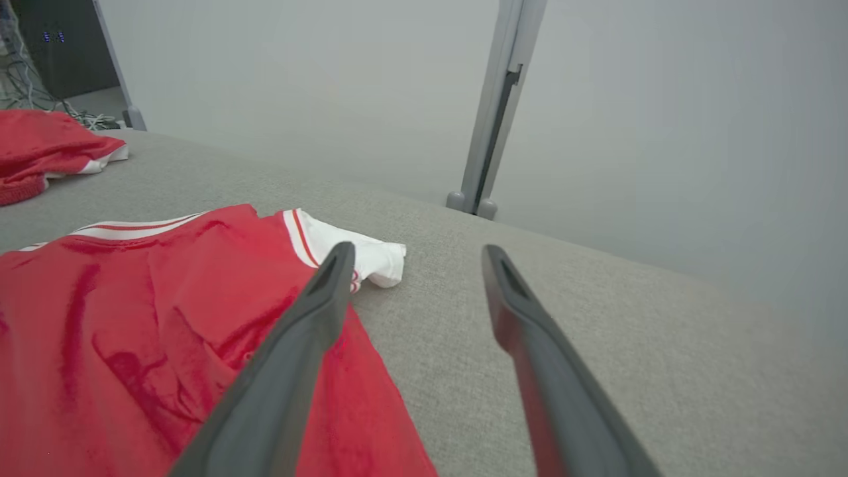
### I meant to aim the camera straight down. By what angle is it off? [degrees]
55

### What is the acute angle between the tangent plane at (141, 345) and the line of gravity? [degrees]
72

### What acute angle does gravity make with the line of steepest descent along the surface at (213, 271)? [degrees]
83

